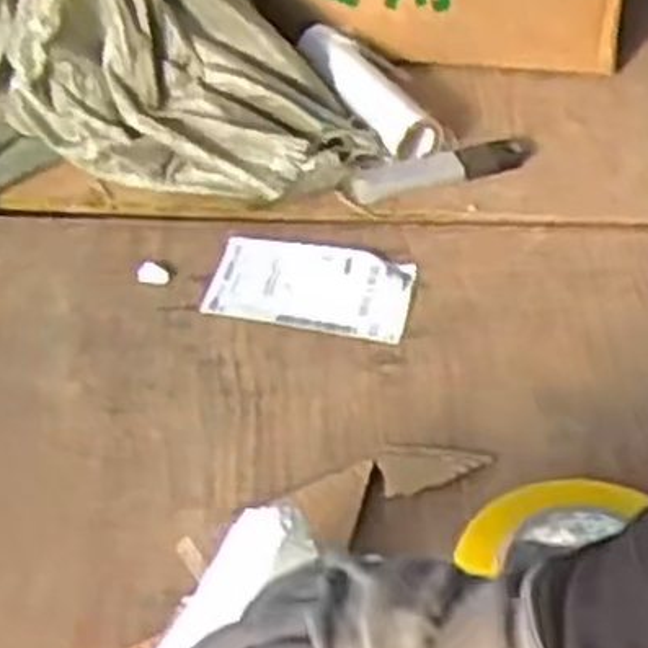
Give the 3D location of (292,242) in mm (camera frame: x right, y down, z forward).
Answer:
(-21, -56, 840)

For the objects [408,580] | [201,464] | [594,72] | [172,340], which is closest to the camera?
[408,580]

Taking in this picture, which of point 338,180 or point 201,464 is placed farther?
point 338,180

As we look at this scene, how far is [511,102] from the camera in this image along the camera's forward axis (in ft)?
3.209

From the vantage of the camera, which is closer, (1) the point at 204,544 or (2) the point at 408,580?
(2) the point at 408,580

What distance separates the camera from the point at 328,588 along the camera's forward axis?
0.473 meters

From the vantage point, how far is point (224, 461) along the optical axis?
27.64 inches

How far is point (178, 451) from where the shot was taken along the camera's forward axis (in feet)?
2.304

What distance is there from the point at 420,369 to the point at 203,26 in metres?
0.325

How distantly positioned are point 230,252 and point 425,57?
278 millimetres

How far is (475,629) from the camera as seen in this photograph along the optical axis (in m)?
0.432

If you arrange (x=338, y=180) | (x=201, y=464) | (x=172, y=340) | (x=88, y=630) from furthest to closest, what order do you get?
(x=338, y=180) > (x=172, y=340) > (x=201, y=464) > (x=88, y=630)

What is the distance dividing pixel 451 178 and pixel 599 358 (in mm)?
197

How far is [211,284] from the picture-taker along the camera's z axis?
0.816 m

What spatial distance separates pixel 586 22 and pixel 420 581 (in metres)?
0.623

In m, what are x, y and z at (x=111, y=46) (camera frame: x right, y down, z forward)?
(-0.148, -0.194, 0.875)

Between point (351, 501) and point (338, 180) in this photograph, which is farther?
point (338, 180)

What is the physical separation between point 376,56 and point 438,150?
138mm

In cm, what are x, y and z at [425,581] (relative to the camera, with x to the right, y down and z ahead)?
(3.8, 9.6, 45.2)

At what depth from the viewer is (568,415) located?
2.378ft

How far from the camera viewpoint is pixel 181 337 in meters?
0.791

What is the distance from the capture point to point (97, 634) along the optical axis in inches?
24.82

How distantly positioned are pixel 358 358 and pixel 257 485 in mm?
118
